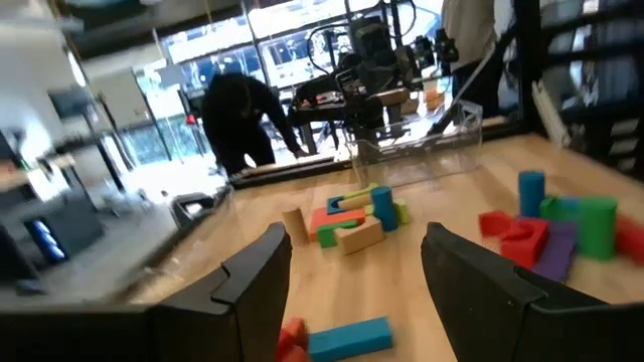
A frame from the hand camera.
Operator: For someone behind the camera facing the same way, is the green cylinder at x=598, y=207 on their left-hand side?
Robot: No
Operator: From the viewpoint of someone looking back toward the camera, is the blue block at x=380, y=192 left of the green cylinder at x=598, y=207?
Robot: No
Operator: Would pushing the blue block at x=380, y=192 toward the gripper mean moving it rightward in the camera's view?
Robot: No
